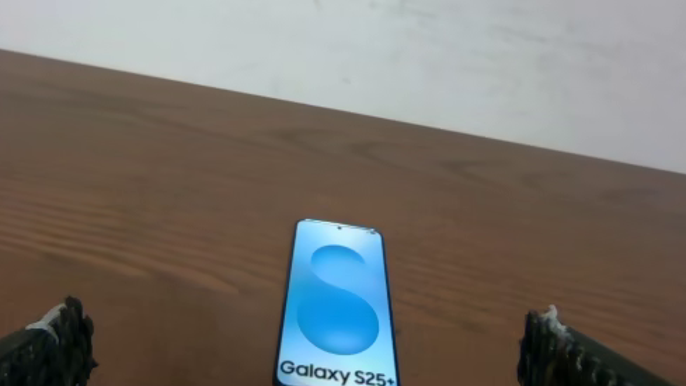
(1) Report the depth value at pixel (157,299).
Solution: 29.7cm.
(2) What depth would a depth sensor at the camera report for pixel (648,90)?
Solution: 60.9cm.
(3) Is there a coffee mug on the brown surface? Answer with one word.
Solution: No
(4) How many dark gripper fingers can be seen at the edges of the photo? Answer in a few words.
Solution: Two fingers
(5) Less than 38cm between the lens and pixel (445,44)? Answer yes or no.
Solution: No.
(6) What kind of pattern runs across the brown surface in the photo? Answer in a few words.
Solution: Wood grain
(7) Do you think the phone at (338,312) or pixel (18,160) is closer to the camera?
Solution: The phone at (338,312).
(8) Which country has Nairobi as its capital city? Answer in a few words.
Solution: Kenya
